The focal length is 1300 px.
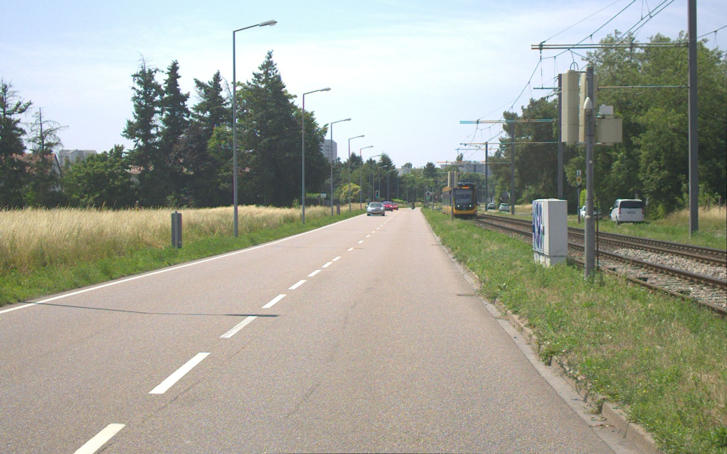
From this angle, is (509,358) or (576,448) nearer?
(576,448)

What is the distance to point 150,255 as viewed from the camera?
113ft

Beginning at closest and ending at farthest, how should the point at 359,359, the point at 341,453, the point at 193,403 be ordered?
the point at 341,453 → the point at 193,403 → the point at 359,359

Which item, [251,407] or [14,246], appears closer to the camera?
[251,407]

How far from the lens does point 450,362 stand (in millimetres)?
12969

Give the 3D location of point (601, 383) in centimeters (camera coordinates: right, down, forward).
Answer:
(190, 126, 1025)

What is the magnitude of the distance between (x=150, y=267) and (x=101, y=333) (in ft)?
46.6

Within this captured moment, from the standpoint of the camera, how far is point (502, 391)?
10957mm

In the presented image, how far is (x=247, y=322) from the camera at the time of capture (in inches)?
671

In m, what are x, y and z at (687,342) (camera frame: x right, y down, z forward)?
(2.95, 1.08, 11.73)

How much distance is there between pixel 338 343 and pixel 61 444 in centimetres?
651

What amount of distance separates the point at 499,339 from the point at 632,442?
6480 mm

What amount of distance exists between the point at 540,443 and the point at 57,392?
4.21 metres

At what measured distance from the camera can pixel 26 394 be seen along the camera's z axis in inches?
410

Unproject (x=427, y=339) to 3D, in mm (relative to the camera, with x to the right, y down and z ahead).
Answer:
(777, 1353, 15129)

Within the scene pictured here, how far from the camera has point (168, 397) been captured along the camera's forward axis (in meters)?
10.4

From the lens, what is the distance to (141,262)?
2955 centimetres

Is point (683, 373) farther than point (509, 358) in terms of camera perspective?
No

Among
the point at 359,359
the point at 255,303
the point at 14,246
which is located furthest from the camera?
the point at 14,246

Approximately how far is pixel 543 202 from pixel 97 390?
18804 mm

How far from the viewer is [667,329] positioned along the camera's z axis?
1306cm

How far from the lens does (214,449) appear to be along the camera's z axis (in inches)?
322

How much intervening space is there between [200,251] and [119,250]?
5153mm
